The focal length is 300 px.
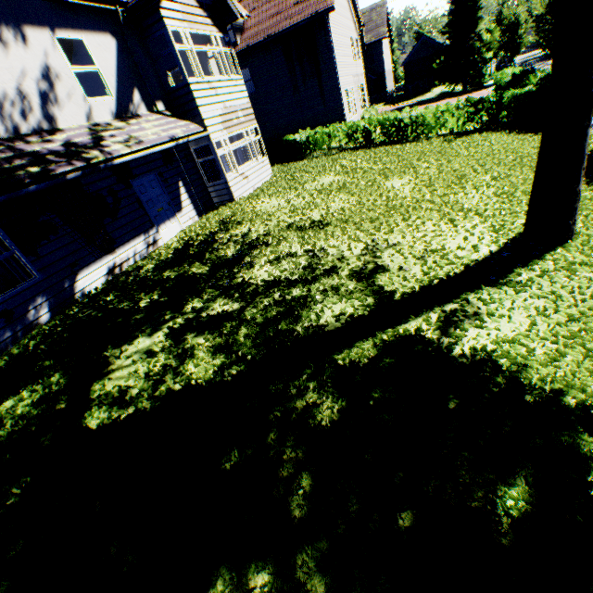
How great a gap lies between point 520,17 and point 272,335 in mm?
47372

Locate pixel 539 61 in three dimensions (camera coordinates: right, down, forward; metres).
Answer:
(33.38, -32.23, 40.69)

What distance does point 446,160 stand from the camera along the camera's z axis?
12141mm

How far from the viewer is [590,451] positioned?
284 cm

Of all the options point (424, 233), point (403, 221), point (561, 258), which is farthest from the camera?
point (403, 221)

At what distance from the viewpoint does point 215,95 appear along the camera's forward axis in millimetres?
11930

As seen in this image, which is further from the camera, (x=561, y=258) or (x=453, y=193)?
(x=453, y=193)

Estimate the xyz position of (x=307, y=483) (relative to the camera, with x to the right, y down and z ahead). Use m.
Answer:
(0.11, 1.91, 3.04)

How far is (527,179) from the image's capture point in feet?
29.9

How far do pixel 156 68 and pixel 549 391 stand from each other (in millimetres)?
14332

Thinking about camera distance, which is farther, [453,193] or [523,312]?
[453,193]

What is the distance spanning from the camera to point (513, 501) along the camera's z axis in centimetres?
266

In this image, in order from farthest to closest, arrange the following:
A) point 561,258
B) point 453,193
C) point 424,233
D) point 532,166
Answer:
1. point 532,166
2. point 453,193
3. point 424,233
4. point 561,258

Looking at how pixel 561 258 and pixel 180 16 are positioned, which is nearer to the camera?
pixel 561 258

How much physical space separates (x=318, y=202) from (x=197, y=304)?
20.6ft

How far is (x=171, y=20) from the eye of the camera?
10047 mm

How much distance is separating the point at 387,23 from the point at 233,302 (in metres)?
56.6

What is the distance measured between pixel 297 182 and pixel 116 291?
9.19m

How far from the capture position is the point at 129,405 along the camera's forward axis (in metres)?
4.35

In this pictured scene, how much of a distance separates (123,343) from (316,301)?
3872mm

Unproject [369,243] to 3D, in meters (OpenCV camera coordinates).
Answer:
(1.82, -1.33, 7.40)

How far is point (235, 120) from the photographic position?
1311cm

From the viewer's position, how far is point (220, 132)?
12.1 meters
